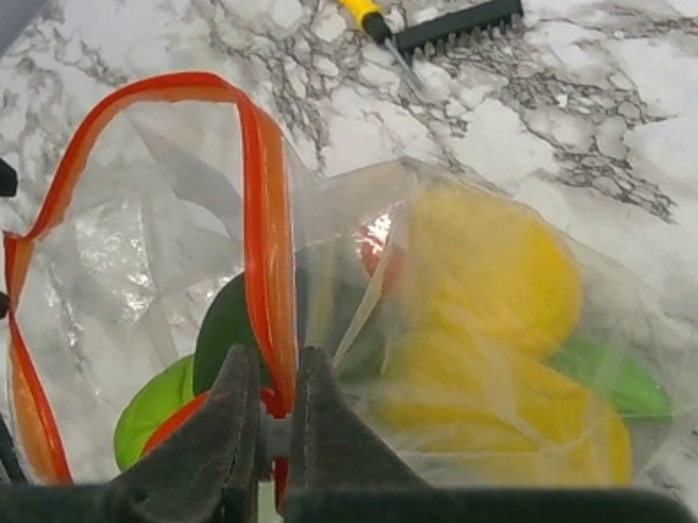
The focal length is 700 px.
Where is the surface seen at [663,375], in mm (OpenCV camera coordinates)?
(143, 52, 321)

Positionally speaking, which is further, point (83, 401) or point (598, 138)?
point (83, 401)

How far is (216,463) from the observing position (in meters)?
0.08

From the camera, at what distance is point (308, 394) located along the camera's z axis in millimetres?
110

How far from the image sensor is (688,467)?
1.001 ft

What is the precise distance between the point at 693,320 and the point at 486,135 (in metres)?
0.15

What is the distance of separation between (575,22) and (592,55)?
0.03m

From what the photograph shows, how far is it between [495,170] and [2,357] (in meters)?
0.38

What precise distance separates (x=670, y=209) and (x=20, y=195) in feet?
1.56

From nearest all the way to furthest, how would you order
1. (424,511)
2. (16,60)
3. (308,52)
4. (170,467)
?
(424,511) < (170,467) < (308,52) < (16,60)

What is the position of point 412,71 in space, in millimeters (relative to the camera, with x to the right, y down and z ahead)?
(39, -118, 433)

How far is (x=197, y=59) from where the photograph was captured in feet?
1.71

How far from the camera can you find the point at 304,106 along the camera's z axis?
463 mm

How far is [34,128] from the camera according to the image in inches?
22.68

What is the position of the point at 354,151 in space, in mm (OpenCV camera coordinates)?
(3, -69, 434)

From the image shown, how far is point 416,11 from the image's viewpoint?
0.45 metres

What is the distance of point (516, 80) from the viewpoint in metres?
0.40

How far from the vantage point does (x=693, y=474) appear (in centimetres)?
30.4

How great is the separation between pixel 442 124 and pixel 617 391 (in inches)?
7.26

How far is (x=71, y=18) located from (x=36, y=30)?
44 mm

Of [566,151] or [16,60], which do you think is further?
[16,60]

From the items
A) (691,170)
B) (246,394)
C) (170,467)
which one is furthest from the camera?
(691,170)

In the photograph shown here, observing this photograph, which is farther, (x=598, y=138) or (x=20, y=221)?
(x=20, y=221)
